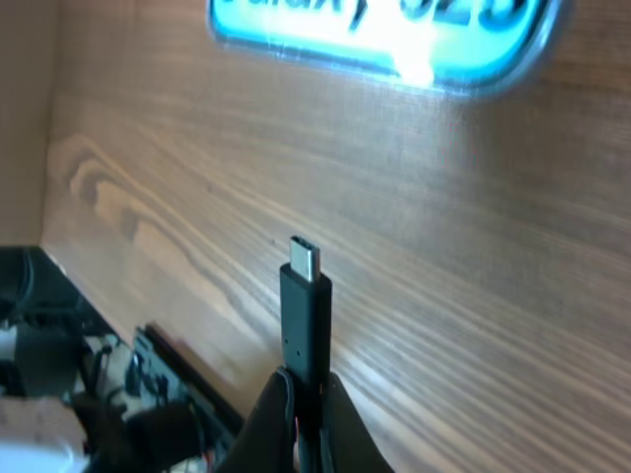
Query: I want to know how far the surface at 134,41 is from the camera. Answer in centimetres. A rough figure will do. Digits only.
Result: 53
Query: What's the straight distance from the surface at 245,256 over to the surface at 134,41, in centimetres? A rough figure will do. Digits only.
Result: 33
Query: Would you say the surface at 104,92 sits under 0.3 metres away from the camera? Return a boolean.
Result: False
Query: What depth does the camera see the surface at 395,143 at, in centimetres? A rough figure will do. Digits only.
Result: 30
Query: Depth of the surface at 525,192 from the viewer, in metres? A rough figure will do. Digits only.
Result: 0.25
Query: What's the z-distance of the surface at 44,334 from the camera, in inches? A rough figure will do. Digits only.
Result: 99
